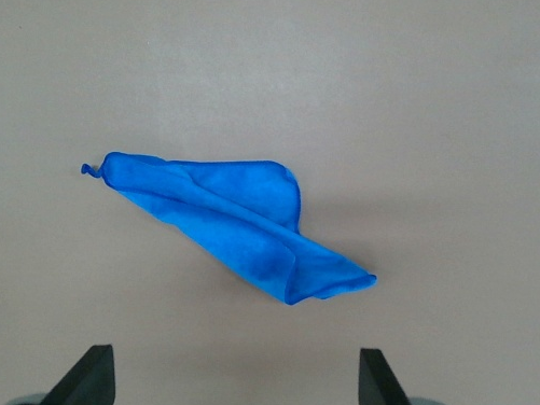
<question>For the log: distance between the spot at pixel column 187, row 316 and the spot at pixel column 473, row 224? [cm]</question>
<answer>40.5</answer>
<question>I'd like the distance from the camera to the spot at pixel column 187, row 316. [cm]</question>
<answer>56.8</answer>
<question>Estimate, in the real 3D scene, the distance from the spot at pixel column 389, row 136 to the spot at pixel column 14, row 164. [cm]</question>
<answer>48.6</answer>
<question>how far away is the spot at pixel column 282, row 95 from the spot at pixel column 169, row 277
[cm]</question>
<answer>28.2</answer>
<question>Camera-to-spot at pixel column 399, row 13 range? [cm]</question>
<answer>51.3</answer>
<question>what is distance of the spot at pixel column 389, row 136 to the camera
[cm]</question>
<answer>53.6</answer>
